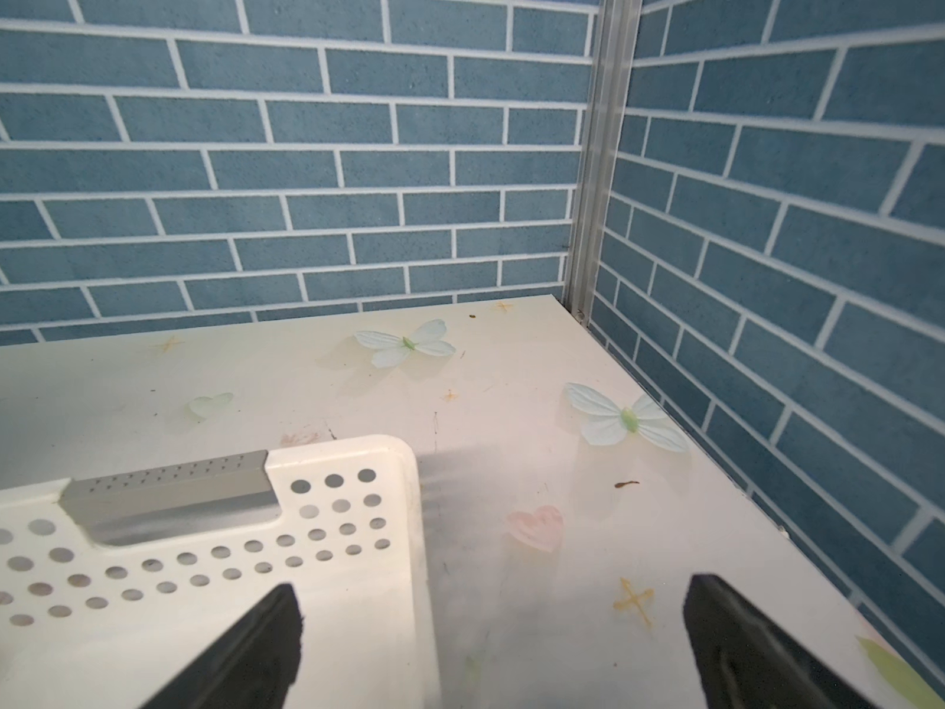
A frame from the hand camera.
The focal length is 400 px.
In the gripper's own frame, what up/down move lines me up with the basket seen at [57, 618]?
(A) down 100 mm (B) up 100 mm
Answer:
A
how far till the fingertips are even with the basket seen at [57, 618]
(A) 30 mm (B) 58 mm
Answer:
B
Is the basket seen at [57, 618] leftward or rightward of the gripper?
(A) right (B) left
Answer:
B
